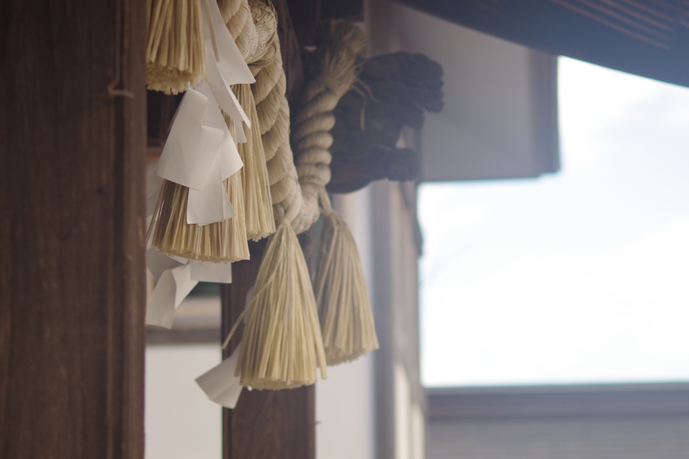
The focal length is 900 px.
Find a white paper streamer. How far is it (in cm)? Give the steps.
Pixel: (190, 144)
Edge pixels: (183, 185), (200, 92)
Size in the image = sqrt((200 - 183)^2 + (185 - 92)^2) = 95 px
Physical size: about 13.5 cm
Depth = focal length * physical size / size in the image = 900 * 13.5 / 95 = 127.9 cm
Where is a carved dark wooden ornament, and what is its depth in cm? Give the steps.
Pixel: (382, 119)
Edge pixels: (341, 191), (420, 55)
Size in the image = sqrt((420 - 341)^2 + (191 - 55)^2) = 157 px
Physical size: about 37.1 cm
Depth = focal length * physical size / size in the image = 900 * 37.1 / 157 = 212.7 cm
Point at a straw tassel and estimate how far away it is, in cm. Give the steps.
Pixel: (282, 320)
Edge pixels: (279, 388), (286, 220)
Size in the image = sqrt((286 - 279)^2 + (388 - 220)^2) = 168 px
Physical size: about 29.6 cm
Depth = focal length * physical size / size in the image = 900 * 29.6 / 168 = 158.6 cm
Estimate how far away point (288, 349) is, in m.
1.546
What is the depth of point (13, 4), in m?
1.120
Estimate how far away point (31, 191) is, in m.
1.118
